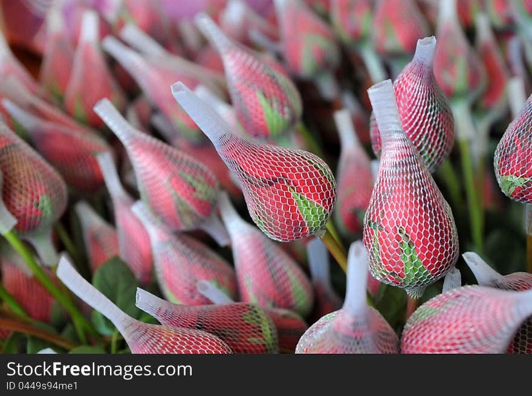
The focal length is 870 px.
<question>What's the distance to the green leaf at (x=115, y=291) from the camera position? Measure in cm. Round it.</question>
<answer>~51 centimetres</answer>
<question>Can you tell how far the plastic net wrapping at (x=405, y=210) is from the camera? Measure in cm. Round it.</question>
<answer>~38 centimetres</answer>
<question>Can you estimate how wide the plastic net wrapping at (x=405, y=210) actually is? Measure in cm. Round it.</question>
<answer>~4 centimetres</answer>
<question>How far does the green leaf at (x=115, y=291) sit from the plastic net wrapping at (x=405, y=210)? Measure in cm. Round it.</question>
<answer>~20 centimetres</answer>
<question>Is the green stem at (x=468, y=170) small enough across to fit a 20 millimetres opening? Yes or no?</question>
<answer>yes</answer>
